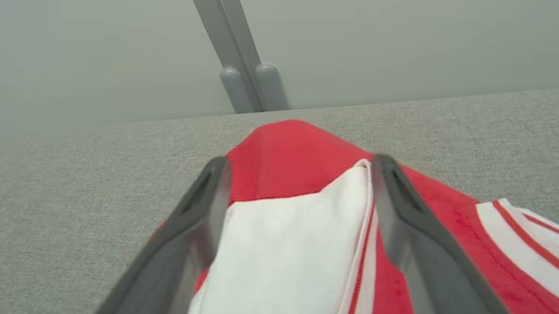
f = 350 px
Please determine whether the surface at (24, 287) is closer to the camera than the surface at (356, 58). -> yes
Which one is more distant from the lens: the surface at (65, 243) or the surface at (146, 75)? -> the surface at (146, 75)
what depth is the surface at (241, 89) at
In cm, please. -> ~63.6 centimetres
